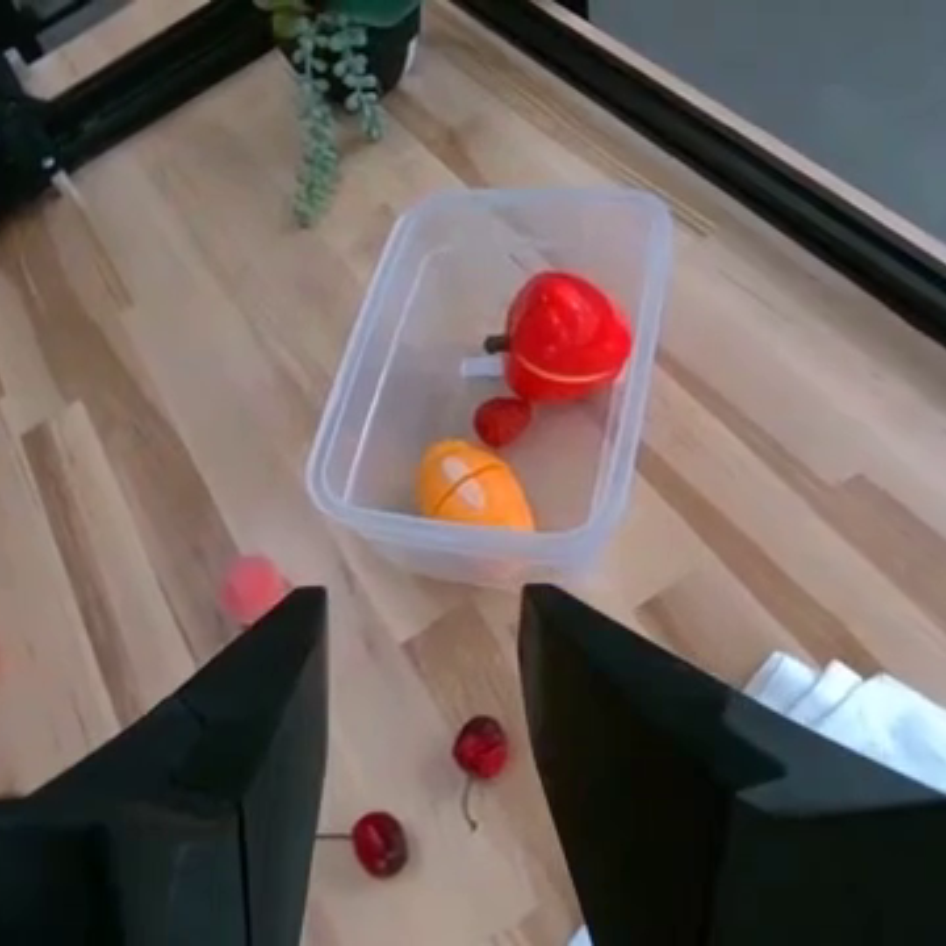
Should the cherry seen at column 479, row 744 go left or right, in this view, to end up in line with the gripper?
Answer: left
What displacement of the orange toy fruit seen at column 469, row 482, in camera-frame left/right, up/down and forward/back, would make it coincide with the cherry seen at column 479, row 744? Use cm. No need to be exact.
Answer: right by 0 cm, down by 10 cm, back by 3 cm
